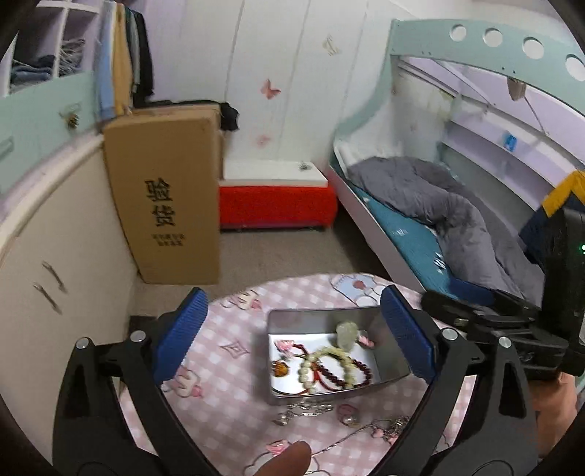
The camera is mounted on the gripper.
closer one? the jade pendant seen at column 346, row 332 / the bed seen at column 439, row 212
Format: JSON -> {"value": "jade pendant"}
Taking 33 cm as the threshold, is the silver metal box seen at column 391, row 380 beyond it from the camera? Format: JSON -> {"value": false}
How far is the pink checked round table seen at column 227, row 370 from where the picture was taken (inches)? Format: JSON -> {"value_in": 8.4}
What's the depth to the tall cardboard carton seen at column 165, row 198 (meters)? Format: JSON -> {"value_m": 0.767}
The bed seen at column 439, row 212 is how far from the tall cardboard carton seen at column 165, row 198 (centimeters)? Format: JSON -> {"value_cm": 128.9}
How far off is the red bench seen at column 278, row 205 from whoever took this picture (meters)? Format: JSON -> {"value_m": 1.358}
